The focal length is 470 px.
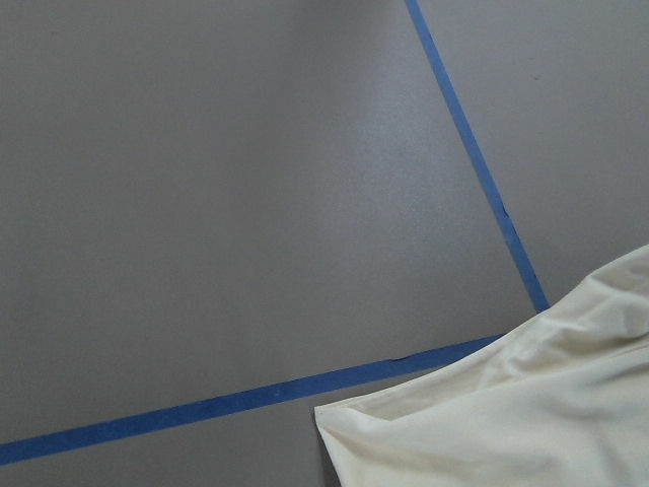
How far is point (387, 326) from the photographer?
0.909ft

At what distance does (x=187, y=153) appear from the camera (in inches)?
12.32

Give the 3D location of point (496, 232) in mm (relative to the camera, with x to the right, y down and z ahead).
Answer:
(111, -9, 307)

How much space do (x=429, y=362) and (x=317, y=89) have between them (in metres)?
0.205

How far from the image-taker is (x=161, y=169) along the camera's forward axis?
0.307 meters

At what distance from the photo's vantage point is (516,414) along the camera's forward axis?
0.256m

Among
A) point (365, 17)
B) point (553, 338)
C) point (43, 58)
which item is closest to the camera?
point (553, 338)

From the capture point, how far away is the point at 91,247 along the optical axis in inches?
11.11

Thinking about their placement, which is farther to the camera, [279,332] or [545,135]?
[545,135]

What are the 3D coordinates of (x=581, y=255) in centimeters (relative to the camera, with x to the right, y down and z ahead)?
(16.6, 0.6, 30.5)

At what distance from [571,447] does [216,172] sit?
26.2 cm

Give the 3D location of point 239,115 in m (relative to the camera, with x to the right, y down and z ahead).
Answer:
(-0.059, -0.091, 0.328)

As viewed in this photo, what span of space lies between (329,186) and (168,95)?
131mm

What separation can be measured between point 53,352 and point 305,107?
221 millimetres

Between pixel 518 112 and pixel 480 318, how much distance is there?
16.4cm

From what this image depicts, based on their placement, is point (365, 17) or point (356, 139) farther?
point (365, 17)

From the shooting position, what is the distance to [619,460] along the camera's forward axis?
9.86 inches

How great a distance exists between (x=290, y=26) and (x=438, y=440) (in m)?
0.308

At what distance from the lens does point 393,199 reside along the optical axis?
0.311 m

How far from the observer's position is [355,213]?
305 mm

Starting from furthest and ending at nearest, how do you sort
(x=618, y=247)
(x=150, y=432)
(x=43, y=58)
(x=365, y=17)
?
(x=365, y=17) → (x=43, y=58) → (x=618, y=247) → (x=150, y=432)

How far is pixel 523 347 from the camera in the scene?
26.9 cm

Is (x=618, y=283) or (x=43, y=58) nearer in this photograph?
(x=618, y=283)
